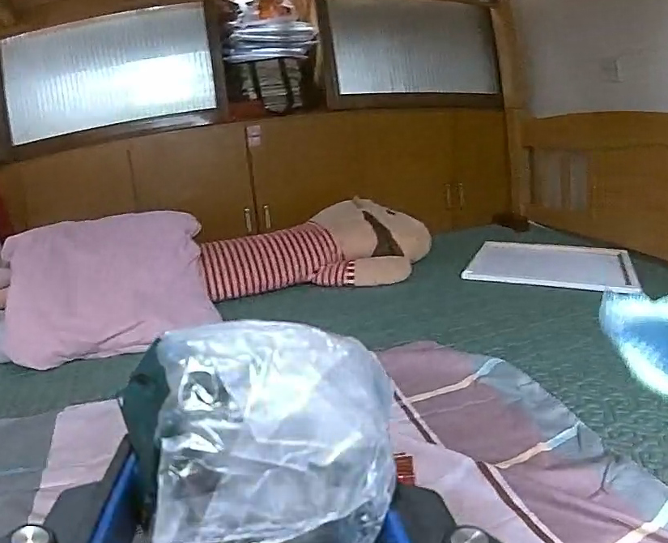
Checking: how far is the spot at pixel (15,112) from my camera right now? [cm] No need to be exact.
136cm
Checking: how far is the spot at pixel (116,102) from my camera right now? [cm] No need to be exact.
148cm
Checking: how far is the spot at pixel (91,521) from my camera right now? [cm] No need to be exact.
7cm
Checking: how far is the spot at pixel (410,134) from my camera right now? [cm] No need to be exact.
177cm
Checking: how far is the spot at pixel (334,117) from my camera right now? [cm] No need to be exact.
166cm
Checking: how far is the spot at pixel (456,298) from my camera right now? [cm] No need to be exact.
117cm
